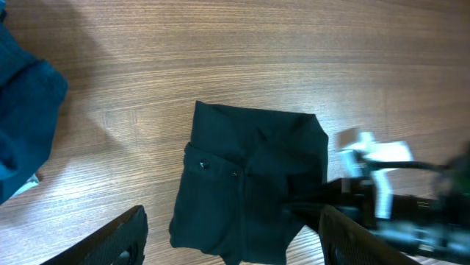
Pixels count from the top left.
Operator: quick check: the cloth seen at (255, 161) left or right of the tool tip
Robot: right
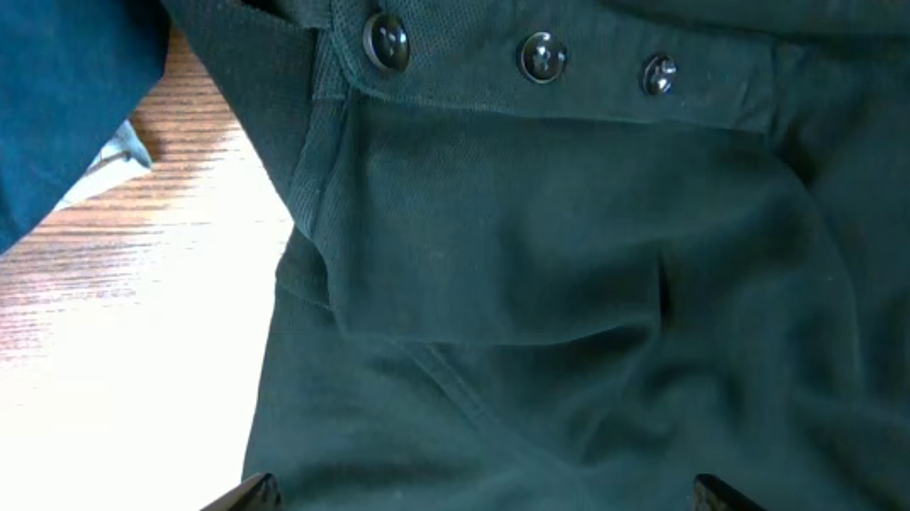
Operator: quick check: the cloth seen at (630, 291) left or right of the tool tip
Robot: right
